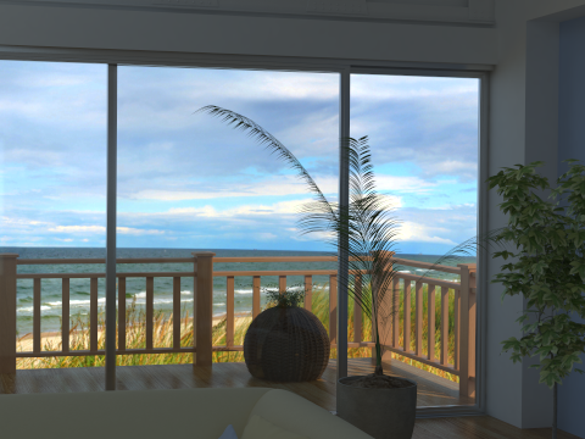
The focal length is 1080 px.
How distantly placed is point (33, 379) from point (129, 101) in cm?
152

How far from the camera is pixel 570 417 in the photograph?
5.86m

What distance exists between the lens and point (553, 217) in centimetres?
388

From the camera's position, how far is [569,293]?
4.02m

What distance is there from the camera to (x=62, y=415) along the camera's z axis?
3.18m

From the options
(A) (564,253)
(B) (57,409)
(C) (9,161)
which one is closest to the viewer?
(B) (57,409)

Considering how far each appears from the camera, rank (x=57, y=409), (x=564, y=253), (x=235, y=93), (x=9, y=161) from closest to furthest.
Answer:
(x=57, y=409) < (x=564, y=253) < (x=9, y=161) < (x=235, y=93)

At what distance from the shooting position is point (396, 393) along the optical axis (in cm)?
506

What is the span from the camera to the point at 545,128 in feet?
19.5

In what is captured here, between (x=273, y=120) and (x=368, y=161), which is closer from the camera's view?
(x=368, y=161)

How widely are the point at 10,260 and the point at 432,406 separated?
2.53m

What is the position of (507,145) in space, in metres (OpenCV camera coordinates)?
(1.19, -0.41, 6.09)

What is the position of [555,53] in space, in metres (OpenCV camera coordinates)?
(1.42, -0.90, 5.95)

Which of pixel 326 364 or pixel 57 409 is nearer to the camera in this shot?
pixel 57 409

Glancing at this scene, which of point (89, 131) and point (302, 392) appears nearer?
point (89, 131)

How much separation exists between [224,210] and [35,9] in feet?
4.71

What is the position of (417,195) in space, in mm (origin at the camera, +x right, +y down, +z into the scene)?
(705, -135, 6189)

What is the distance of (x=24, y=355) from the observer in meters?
5.48

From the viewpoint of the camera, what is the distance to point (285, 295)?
5907 mm

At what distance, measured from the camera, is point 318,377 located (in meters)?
5.98

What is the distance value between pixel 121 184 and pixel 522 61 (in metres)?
2.26

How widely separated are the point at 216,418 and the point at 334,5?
320 cm

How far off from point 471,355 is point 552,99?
153 centimetres
